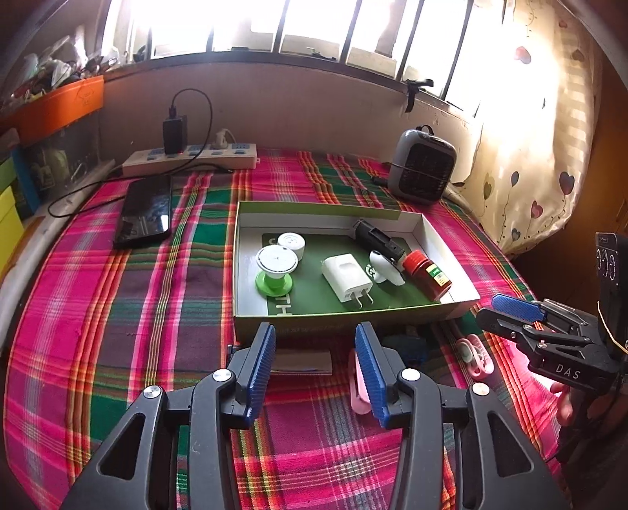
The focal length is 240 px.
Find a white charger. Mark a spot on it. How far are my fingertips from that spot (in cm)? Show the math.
Where the fingertips would meet: pixel (313, 329), depth ≈ 13.1 cm
White charger: pixel (343, 273), depth ≈ 21.8 cm
Ahead = object depth - fingertip depth = 21.8 - 13.1 = 8.7 cm
Right of the fingertips ≈ 2.7 cm
Down from the fingertips ≈ -2.8 cm
Total distance = √(ahead² + right² + down²) = √(8.7² + 2.7² + (-2.8)²) = 9.5 cm
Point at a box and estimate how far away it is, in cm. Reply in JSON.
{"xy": [328, 224], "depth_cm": 28.9}
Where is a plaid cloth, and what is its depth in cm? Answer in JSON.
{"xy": [110, 323], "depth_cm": 15.3}
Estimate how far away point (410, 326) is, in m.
0.206
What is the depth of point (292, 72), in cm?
37.4
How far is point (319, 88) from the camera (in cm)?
40.7
